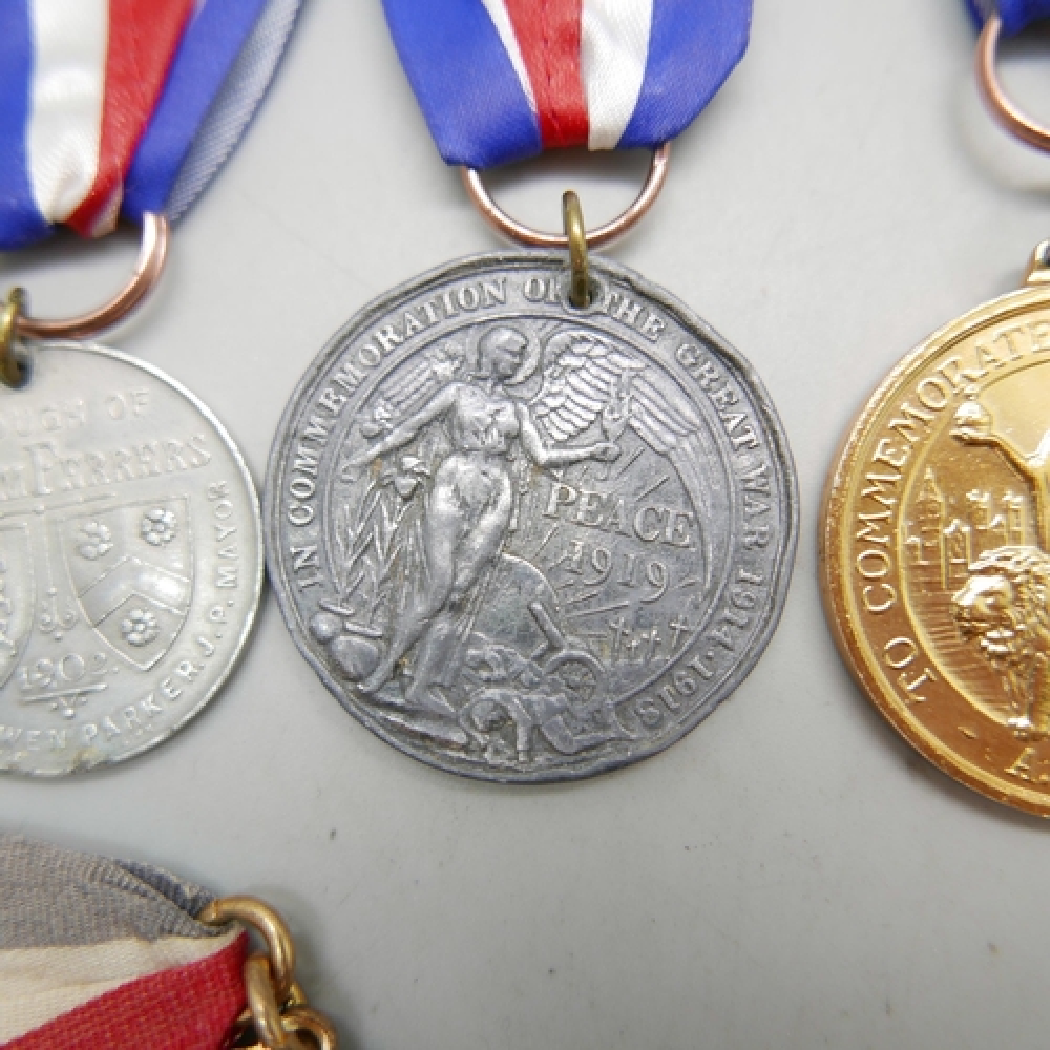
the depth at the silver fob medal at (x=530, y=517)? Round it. That's 5 centimetres.
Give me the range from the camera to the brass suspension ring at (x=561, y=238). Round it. I'd estimate 5 centimetres.
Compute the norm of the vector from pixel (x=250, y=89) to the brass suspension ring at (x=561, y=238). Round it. They're about 2 centimetres apart.
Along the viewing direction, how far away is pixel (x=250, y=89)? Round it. It's 6 centimetres away.
